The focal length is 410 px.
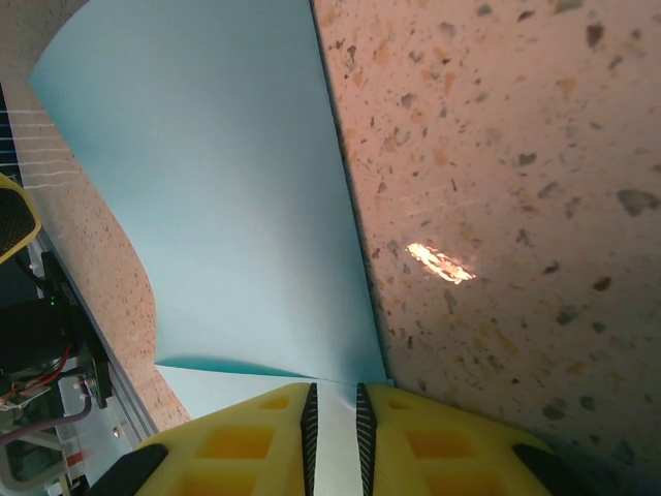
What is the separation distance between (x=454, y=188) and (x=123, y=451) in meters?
0.405

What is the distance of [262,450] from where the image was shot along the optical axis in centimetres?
6.7

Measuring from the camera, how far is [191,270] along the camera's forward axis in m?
0.126

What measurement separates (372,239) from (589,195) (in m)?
0.041

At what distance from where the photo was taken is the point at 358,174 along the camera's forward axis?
8.3 cm

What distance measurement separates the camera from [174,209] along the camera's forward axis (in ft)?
0.394

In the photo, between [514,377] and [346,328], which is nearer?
[514,377]

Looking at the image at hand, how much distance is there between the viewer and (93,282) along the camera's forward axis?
31.6cm

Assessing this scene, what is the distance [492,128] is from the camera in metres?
0.061

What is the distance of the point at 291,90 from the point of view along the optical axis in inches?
3.36

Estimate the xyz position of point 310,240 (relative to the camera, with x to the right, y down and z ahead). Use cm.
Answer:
(-0.5, -0.3, 9.2)

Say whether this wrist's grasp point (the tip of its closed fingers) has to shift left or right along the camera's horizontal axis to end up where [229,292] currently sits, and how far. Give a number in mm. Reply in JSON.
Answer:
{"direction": "left", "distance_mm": 31}

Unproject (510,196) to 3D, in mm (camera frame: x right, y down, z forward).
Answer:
(27, -8, 62)

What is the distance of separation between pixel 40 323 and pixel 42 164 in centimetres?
15.1

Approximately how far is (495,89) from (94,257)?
0.306 meters

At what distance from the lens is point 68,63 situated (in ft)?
0.373

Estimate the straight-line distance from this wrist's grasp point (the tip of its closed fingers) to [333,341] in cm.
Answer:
1.4

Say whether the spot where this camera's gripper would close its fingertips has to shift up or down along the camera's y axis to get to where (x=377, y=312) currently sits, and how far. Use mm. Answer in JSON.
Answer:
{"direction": "up", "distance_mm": 21}

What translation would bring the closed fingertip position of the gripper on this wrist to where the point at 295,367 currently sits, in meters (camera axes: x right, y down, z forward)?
(-0.011, -0.004, 0.015)

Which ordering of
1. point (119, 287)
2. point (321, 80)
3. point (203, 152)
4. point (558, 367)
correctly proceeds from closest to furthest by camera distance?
point (558, 367) < point (321, 80) < point (203, 152) < point (119, 287)

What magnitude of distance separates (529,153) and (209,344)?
0.111m

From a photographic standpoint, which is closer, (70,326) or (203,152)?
(203,152)

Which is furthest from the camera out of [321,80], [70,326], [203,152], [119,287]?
[70,326]

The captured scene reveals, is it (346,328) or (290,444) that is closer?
(290,444)

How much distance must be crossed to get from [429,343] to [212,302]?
72mm

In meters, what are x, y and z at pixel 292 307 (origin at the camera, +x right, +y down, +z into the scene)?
(-0.010, 0.014, 0.102)

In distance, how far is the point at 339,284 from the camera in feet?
0.296
